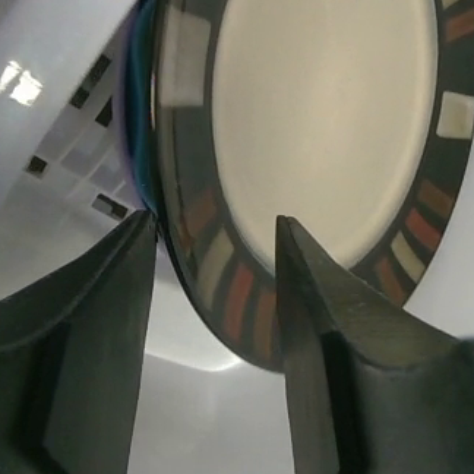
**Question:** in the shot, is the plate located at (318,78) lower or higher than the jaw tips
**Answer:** In the shot, the plate located at (318,78) appears higher than the jaw tips.

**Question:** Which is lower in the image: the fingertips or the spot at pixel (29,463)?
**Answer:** In the image, the spot at pixel (29,463) appears lower than the fingertips.

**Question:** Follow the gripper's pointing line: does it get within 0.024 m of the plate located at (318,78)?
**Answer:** no

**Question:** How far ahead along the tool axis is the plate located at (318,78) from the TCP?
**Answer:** Estimated 0.090 m.

